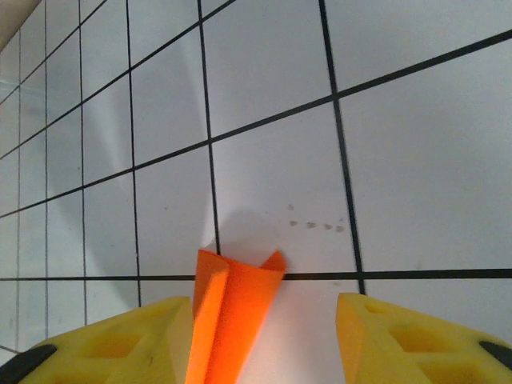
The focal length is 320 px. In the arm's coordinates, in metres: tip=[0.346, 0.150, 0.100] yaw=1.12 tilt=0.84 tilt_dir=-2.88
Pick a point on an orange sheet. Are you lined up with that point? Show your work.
Orange sheet: pixel (235, 292)
Where the gripper would land if lowered vertically: (365, 277)
Error right in the picture ≈ -0.081 m
Error up in the picture ≈ -0.012 m
Picture right, in the arm's axes = (cos(yaw), sin(yaw)) = (cos(1.12), sin(1.12)) = (0.436, 0.900)
Picture up, in the arm's axes = (-sin(yaw), cos(yaw)) = (-0.900, 0.436)
Move = error right * picture right + error up * picture up = -0.081 * (0.436, 0.900) + (-0.012) * (-0.900, 0.436) = (-0.025, -0.078) m
New position = tip + move = (0.346, 0.150) + (-0.025, -0.078) = (0.321, 0.072) m
Length of the move = sqrt((-0.025)^2 + (-0.078)^2) = 0.082 m
Lined up (within 0.02 m)? 0.082 >= 0.02, so no
